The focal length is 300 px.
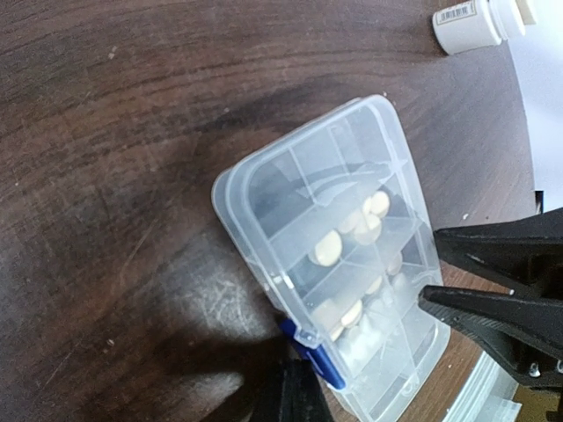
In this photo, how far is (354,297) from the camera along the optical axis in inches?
3.48

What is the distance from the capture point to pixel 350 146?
0.294ft

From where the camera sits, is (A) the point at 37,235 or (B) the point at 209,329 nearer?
(A) the point at 37,235

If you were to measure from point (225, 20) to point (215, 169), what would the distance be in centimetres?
4.8

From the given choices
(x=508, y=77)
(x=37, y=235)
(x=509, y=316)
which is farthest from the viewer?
(x=508, y=77)

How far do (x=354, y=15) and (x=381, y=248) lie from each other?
0.338 feet

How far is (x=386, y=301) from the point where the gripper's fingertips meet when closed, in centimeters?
4.3

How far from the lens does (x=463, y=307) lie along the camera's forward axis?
3.38 inches

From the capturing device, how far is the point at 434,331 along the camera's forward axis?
0.125m

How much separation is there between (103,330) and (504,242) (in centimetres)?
13.5

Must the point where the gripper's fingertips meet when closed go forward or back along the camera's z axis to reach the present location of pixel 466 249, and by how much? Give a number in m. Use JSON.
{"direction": "forward", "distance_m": 0.018}

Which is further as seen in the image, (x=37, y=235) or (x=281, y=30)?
(x=281, y=30)

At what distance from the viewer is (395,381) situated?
10.9 centimetres

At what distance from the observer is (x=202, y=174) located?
77 mm

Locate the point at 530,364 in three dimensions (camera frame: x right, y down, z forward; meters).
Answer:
(0.104, 0.062, 0.088)

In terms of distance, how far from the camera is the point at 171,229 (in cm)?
7.2

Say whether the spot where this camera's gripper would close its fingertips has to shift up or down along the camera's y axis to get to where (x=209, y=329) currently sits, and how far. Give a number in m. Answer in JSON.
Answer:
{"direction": "up", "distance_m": 0.021}

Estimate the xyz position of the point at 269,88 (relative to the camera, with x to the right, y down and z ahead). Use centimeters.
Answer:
(-0.6, -4.2, 8.7)

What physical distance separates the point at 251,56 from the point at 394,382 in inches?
5.36

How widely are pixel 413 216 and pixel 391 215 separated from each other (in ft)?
0.035

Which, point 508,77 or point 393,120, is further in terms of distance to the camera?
point 508,77

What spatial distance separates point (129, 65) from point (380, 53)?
0.109 meters

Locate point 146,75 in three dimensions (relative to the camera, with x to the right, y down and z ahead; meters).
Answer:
(-0.037, -0.038, 0.065)

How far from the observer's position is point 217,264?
0.264ft

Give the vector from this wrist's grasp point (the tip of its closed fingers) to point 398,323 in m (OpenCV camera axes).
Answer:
(0.042, -0.011, 0.015)

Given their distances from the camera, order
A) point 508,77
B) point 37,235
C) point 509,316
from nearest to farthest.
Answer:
point 37,235, point 509,316, point 508,77

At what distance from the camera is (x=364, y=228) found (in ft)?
0.309
